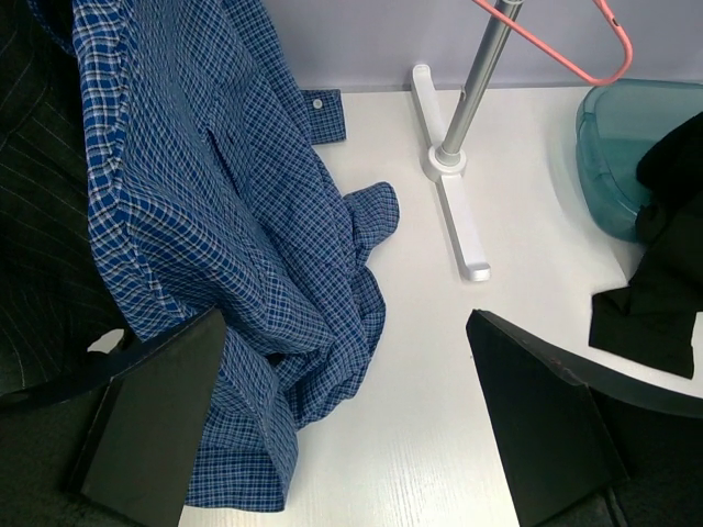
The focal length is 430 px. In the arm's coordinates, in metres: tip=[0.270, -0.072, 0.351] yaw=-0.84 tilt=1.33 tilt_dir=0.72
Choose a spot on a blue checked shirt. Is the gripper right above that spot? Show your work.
Blue checked shirt: pixel (259, 194)
Where the gripper would land: (327, 430)
Offset right in the image ≈ -0.079 m
Offset up in the image ≈ 0.212 m
Image right, in the arm's axes = (cos(yaw), sin(yaw)) = (cos(-0.84), sin(-0.84)) = (0.667, -0.745)
Image up, in the arm's axes = (-sin(yaw), cos(yaw)) = (0.745, 0.667)
Move = offset right × image right + offset up × image up = -0.079 × (0.667, -0.745) + 0.212 × (0.745, 0.667) = (0.105, 0.200) m
Target = tip + move = (0.270, -0.072) + (0.105, 0.200) = (0.375, 0.128) m
Length of the move = √(0.105² + 0.200²) = 0.226 m
Lined up (within 0.02 m)? 0.226 ≥ 0.02, so no
